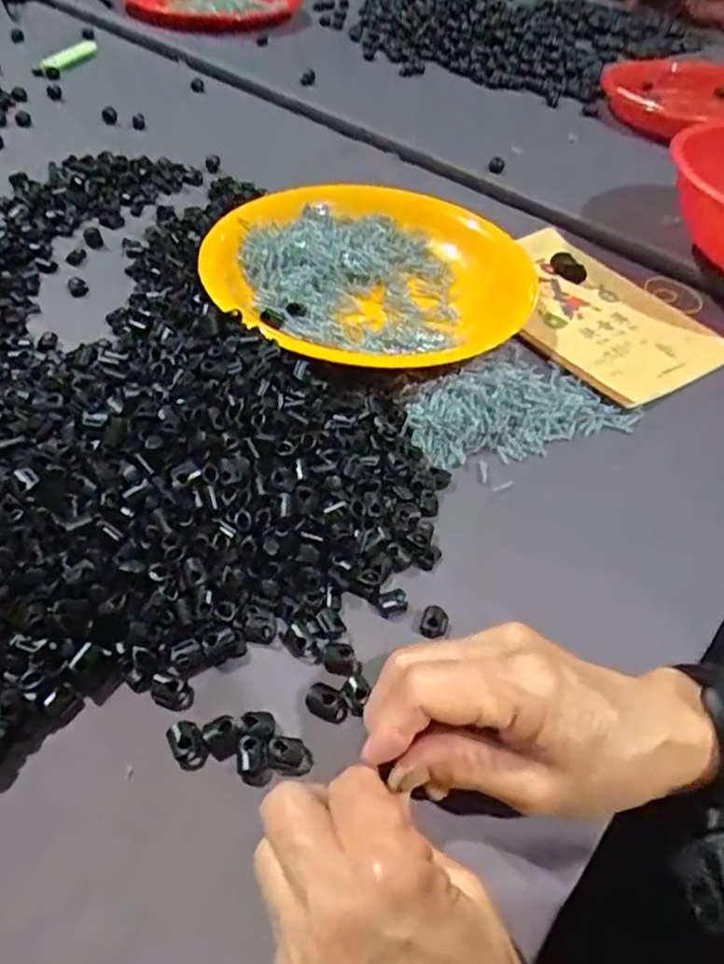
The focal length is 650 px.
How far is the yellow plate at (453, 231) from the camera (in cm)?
49.6
